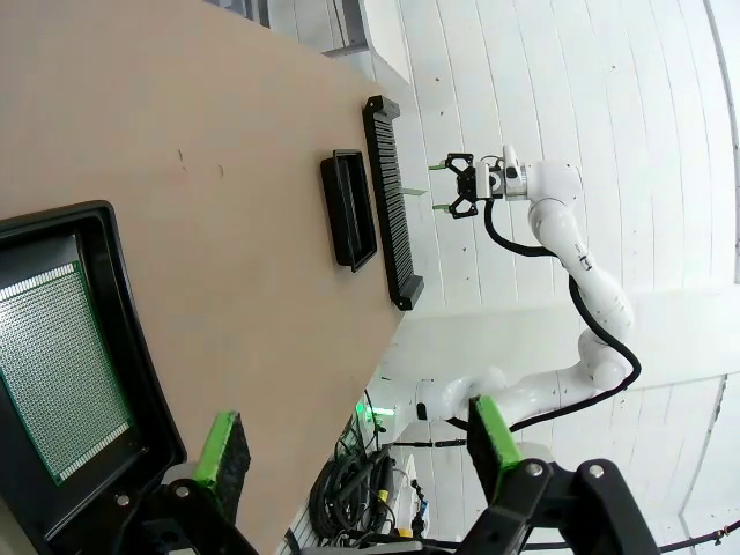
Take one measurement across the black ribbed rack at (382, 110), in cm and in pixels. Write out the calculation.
True size ≈ 47.4 cm
Edge pixels: (379, 97), (408, 308)
Size in pixels = √((408 − 379)² + (308 − 97)²) = 213 px
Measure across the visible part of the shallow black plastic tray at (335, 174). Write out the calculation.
True size ≈ 19.7 cm
Edge pixels: (339, 151), (359, 268)
Size in pixels = √((359 − 339)² + (268 − 151)²) = 119 px
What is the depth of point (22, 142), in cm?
17.5
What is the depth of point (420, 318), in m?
2.18
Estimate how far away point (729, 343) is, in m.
1.69
